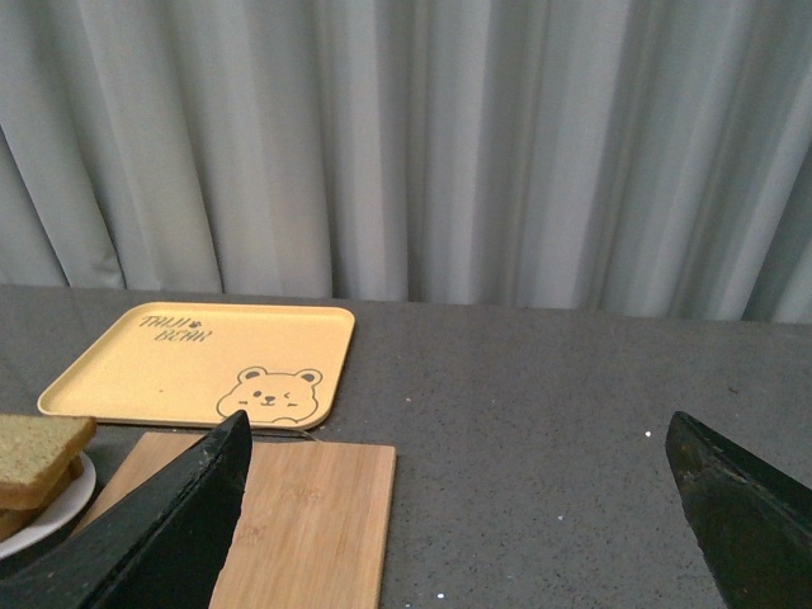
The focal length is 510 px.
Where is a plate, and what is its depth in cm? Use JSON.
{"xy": [69, 504], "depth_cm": 40.2}
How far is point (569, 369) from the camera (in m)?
0.58
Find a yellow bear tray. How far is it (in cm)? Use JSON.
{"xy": [175, 362], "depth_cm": 60.0}
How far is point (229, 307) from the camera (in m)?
0.70
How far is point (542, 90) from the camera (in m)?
0.62
